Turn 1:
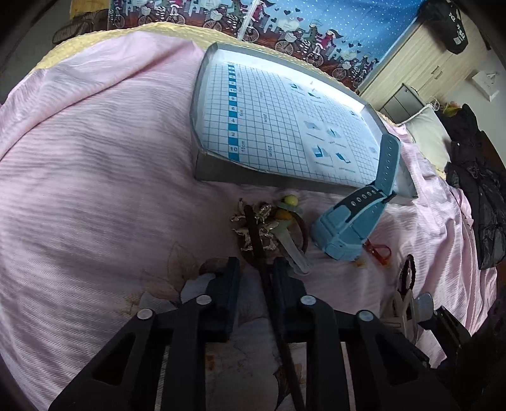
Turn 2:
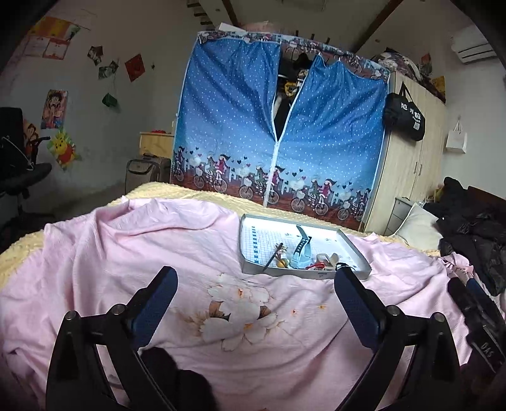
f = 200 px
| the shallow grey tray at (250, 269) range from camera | 0.390m. |
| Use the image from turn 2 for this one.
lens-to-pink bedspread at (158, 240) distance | 0.367m. |
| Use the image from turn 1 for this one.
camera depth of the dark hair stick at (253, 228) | 0.132m. |
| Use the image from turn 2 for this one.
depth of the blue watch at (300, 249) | 0.433m. |
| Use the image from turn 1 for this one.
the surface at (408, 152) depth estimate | 0.329m. |
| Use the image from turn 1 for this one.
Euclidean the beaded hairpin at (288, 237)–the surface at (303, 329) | 0.080m. |
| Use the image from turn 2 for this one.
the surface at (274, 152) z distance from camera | 1.224m. |
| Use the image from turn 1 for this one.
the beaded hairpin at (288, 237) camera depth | 0.141m. |
